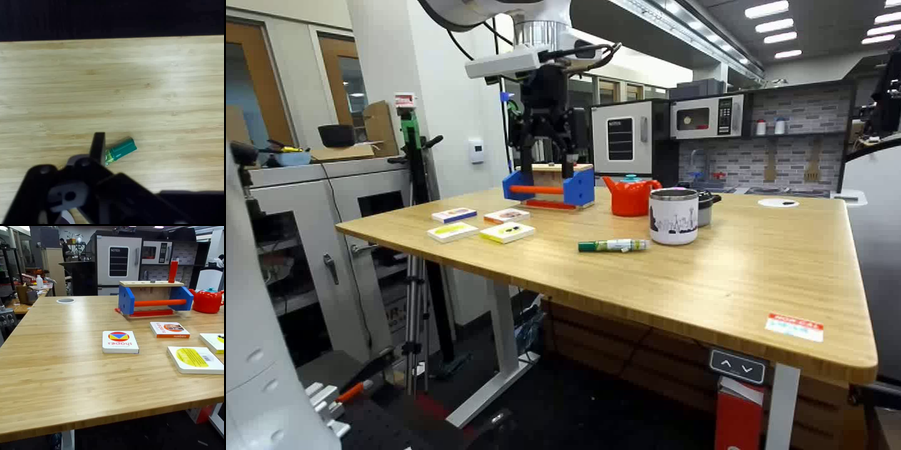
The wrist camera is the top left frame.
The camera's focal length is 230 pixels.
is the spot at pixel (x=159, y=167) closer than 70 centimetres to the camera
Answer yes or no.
Yes.
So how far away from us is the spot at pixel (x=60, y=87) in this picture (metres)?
Roughly 0.300 metres from the viewpoint.
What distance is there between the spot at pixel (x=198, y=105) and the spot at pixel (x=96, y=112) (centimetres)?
I'd say 14.0 centimetres.
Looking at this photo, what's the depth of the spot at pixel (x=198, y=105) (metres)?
Depth: 0.307 metres.
